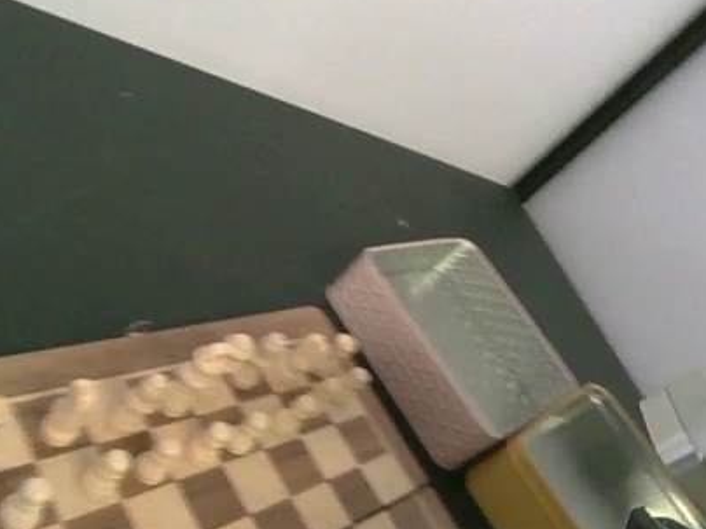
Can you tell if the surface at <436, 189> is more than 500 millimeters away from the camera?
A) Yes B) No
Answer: A)
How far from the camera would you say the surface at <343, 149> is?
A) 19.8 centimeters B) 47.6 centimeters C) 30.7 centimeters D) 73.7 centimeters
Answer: D)
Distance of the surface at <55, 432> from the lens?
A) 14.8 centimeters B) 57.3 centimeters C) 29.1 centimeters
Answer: C)
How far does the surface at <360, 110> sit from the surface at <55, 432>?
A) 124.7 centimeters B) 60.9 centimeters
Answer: B)
